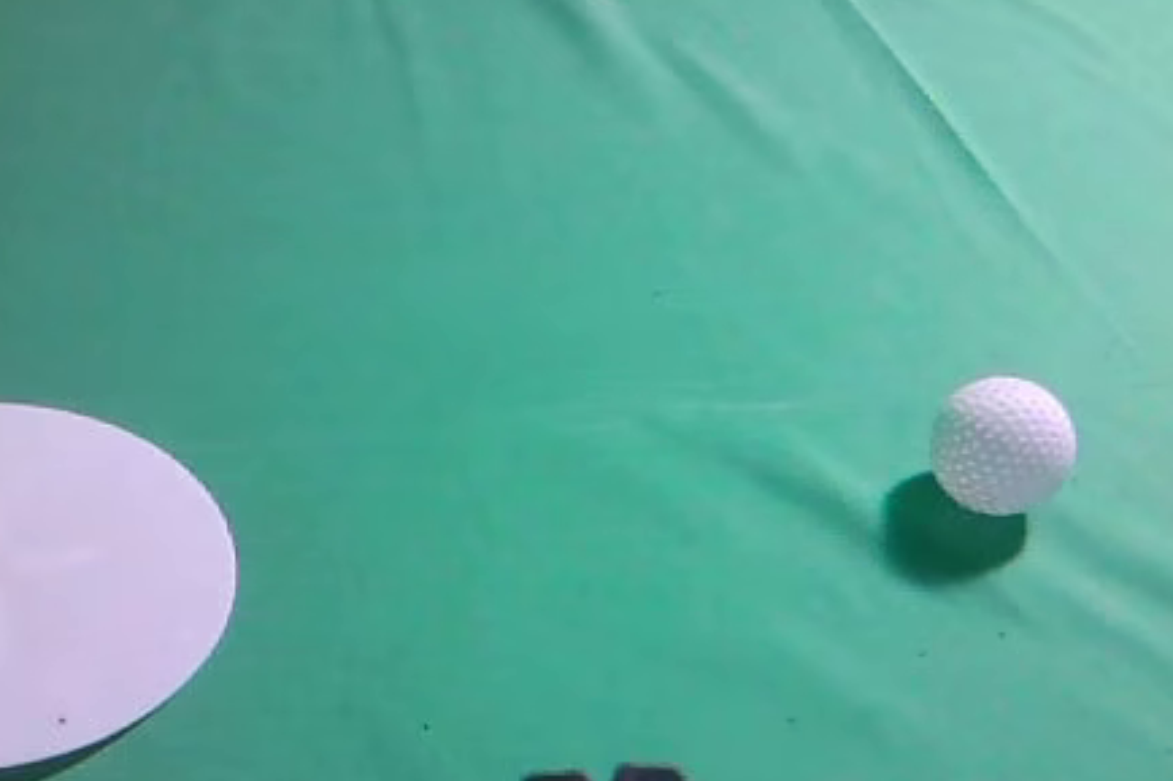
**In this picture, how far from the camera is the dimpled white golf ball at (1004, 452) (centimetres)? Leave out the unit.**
36.7

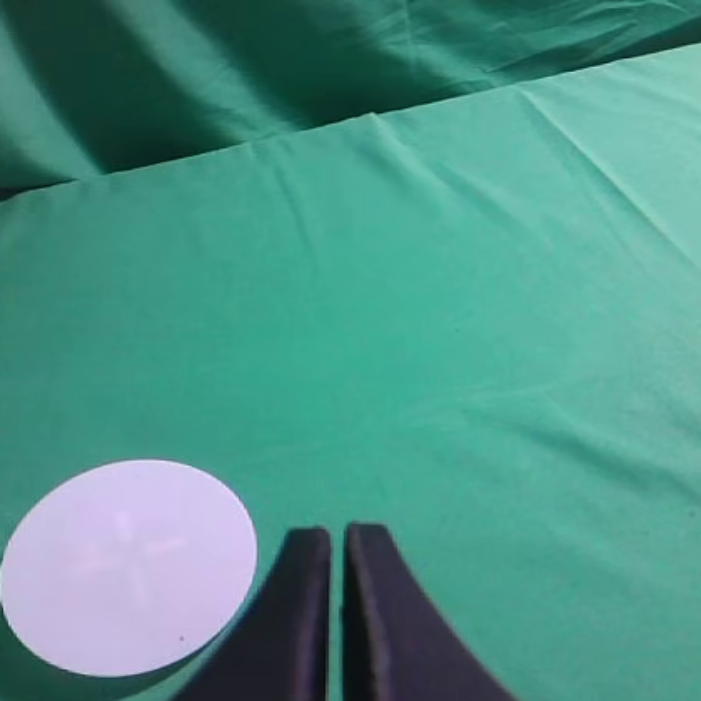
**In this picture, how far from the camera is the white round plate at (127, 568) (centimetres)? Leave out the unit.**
38.7

